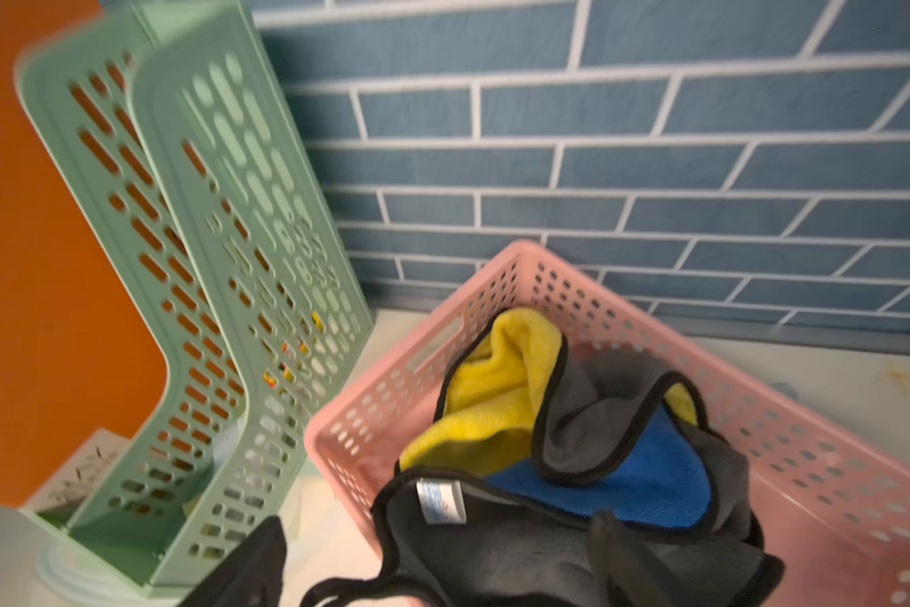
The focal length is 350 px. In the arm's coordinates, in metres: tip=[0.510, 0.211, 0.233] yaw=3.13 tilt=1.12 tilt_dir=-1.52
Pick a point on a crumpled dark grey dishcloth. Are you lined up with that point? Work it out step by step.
Crumpled dark grey dishcloth: at (496, 560)
Going straight down, the gripper lands at: (461, 580)
Error right in the image ≈ 0.024 m
Error up in the image ≈ 0.009 m
Image right, in the arm's axes = (cos(yaw), sin(yaw)) = (cos(3.13), sin(3.13)) = (-1.000, 0.012)
Image up, in the arm's axes = (-sin(yaw), cos(yaw)) = (-0.012, -1.000)
Move = error right * image right + error up * image up = 0.024 * (-1.000, 0.012) + 0.009 * (-0.012, -1.000) = (-0.024, -0.009) m
Goal = tip + move = (0.510, 0.211) + (-0.024, -0.009) = (0.486, 0.202) m
Length of the move = sqrt((-0.024)^2 + (-0.009)^2) = 0.026 m
Lined up (within 0.02 m)? 0.026 >= 0.02, so no
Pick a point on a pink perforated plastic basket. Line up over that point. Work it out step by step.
Pink perforated plastic basket: at (789, 434)
Going straight down, the gripper lands at: (461, 580)
Error right in the image ≈ 0.229 m
Error up in the image ≈ 0.076 m
Image right, in the arm's axes = (cos(yaw), sin(yaw)) = (cos(3.13), sin(3.13)) = (-1.000, 0.012)
Image up, in the arm's axes = (-sin(yaw), cos(yaw)) = (-0.012, -1.000)
Move = error right * image right + error up * image up = 0.229 * (-1.000, 0.012) + 0.076 * (-0.012, -1.000) = (-0.230, -0.073) m
Goal = tip + move = (0.510, 0.211) + (-0.230, -0.073) = (0.280, 0.138) m
Length of the move = sqrt((-0.230)^2 + (-0.073)^2) = 0.241 m
Lined up to begin with (within 0.02 m)? 0.241 >= 0.02, so no
